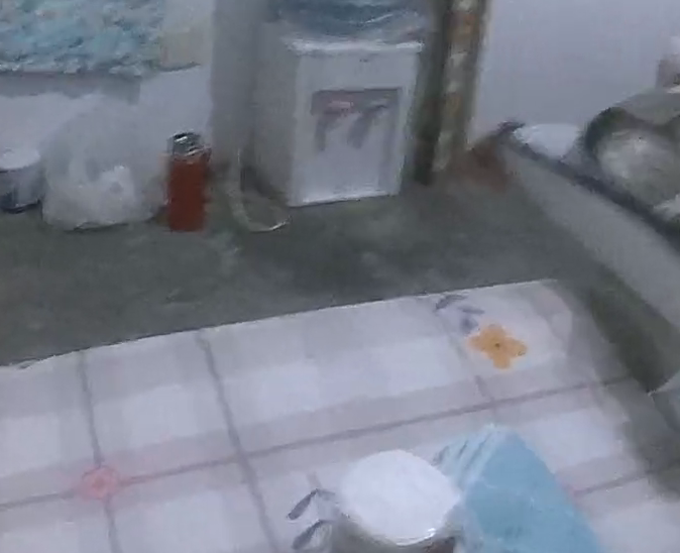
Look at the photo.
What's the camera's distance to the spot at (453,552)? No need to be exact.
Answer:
28 cm.
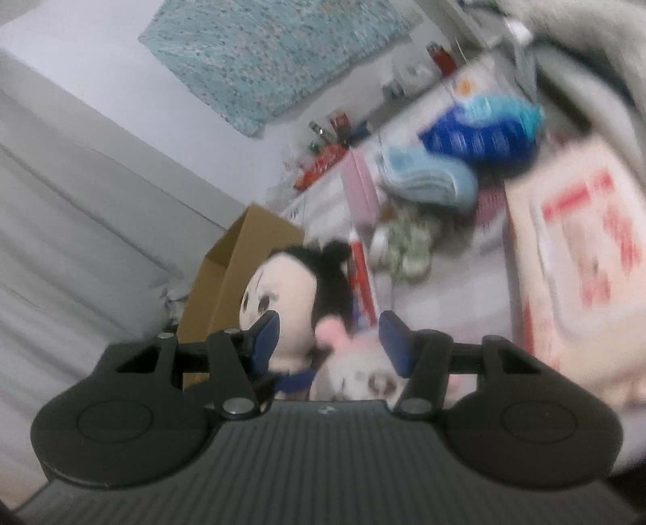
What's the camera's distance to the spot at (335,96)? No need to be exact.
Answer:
167 cm.
